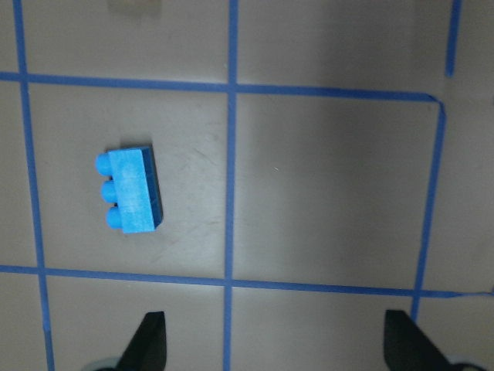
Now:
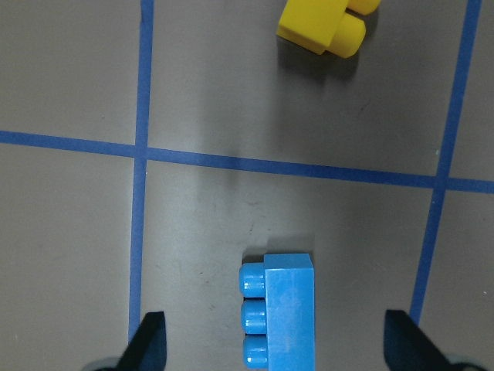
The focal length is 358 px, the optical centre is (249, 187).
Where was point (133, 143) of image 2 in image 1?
[16, 70]
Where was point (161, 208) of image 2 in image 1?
[43, 118]
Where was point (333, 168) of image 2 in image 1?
[156, 81]
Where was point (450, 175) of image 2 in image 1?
[237, 82]
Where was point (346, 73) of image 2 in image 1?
[155, 12]
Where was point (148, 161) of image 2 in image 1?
[29, 83]
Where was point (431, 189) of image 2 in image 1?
[226, 93]
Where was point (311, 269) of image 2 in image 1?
[139, 150]
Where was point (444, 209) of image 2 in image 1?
[238, 106]
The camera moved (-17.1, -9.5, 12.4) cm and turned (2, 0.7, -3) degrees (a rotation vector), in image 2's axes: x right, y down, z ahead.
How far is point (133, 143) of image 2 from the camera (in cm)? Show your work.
Same point in image 1: (16, 70)
Lens distortion: small
Without the rotation = (16, 70) rotated by (-2, -0.7, 3) degrees = (19, 71)
Parallax in x = 19 - 133 = -114 px
Pixels from centre = 19 - 249 = -230 px
Depth = (focal length * move right - pixels from centre * move ahead) / parallax = (358 * (-17.1) - (-230) * 12.4) / (-114) = (-6121.8 - (-2852)) / (-114) = -3269.8 / (-114) = 28.7 cm
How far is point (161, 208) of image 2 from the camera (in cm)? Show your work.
Same point in image 1: (43, 118)
Lens distortion: small
Without the rotation = (43, 118) rotated by (-2, -0.7, 3) degrees = (42, 120)
Parallax in x = 42 - 161 = -119 px
Pixels from centre = 42 - 249 = -207 px
Depth = (focal length * move right - pixels from centre * move ahead) / parallax = (358 * (-17.1) - (-207) * 12.4) / (-119) = (-6121.8 - (-2566.8)) / (-119) = -3555 / (-119) = 29.9 cm
